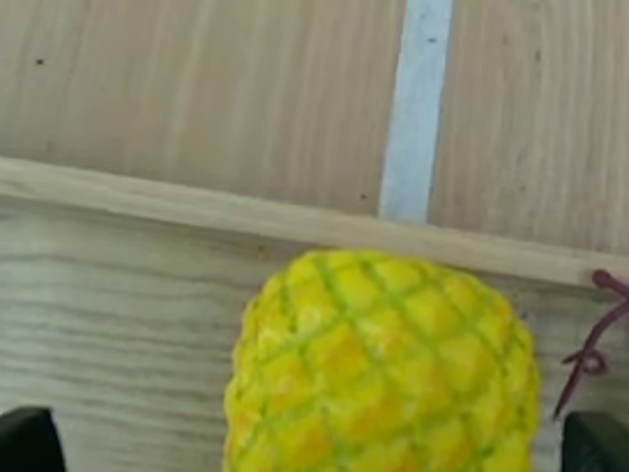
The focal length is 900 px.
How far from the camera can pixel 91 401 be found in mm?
203

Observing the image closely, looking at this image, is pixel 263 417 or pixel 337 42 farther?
pixel 337 42

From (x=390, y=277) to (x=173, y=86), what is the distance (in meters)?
0.097

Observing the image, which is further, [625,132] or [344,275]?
[625,132]

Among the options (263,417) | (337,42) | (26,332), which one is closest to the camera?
(263,417)

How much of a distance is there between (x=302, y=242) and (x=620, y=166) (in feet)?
0.280

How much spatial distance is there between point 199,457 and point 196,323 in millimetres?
29

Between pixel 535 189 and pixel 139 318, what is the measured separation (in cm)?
10.0

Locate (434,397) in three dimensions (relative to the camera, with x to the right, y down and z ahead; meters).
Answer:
(0.020, 0.026, 0.145)

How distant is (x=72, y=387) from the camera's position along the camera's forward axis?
0.204 m

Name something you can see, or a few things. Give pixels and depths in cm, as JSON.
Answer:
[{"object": "small yellow pineapple", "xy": [381, 424], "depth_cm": 14.4}]

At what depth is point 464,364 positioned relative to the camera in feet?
0.486

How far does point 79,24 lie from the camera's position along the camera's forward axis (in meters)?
0.230

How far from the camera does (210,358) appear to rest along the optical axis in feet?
0.670

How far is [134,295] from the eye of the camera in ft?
0.680

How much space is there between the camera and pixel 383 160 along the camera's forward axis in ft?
0.726

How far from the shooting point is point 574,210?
0.218 metres

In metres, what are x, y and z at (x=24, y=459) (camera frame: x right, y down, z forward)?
(-0.034, 0.027, 0.111)
